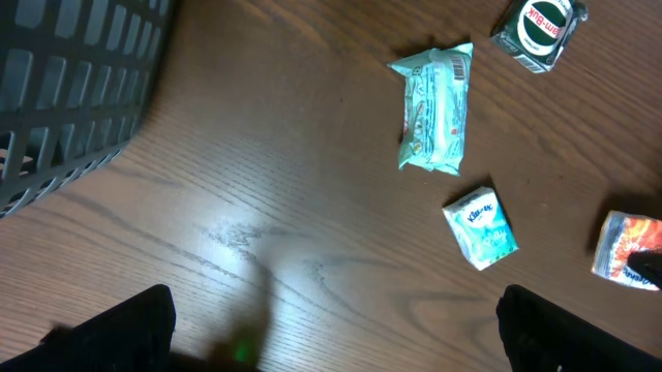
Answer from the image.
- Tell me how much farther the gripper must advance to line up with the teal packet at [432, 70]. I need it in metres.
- Still 0.245 meters.
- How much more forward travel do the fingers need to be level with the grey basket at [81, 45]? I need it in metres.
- Approx. 0.112 meters.
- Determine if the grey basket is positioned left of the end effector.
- Yes.
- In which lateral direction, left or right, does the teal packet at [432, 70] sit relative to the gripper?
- Right, no doubt.
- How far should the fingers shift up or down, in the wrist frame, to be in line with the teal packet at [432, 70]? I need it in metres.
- Approximately 0.034 meters up.
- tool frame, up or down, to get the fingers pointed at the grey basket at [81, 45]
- It's up.
